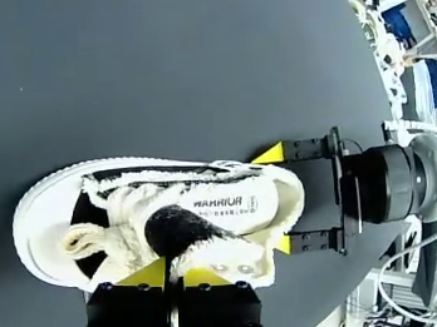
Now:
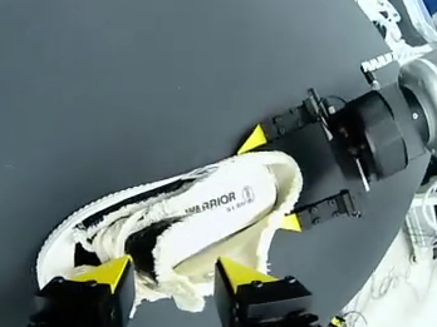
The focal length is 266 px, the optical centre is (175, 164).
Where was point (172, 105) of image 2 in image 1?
[206, 96]
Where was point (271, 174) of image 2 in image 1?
[276, 193]
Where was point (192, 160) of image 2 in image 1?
[210, 154]
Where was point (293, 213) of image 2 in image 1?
[288, 234]
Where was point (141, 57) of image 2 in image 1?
[191, 40]
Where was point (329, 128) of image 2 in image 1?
[341, 167]
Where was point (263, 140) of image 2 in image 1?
[280, 158]
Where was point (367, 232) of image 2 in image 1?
[332, 277]
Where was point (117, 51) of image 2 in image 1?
[171, 26]
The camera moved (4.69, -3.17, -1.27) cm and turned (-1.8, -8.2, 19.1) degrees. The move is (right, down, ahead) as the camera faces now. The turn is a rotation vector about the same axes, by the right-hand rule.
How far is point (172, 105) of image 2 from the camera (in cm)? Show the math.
Match in image 1: (206, 96)
Lens distortion: small
Corrected for the turn = (206, 96) rotated by (1.8, 8.2, -19.1) degrees = (219, 73)
Shift in x = 219 - 172 = 47 px
Pixels from centre = 219 - 175 = 44 px
Depth = (focal length × move right - pixels from centre × move ahead) / shift = (266 × 4.69 - 44 × (-1.27)) / 47 = (1247.54 - (-55.88)) / 47 = 1303.42 / 47 = 27.7 cm
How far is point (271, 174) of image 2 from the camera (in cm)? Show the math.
Match in image 1: (276, 193)
Lens distortion: too large to triangulate
Depth by eye ≈ 25.4 cm
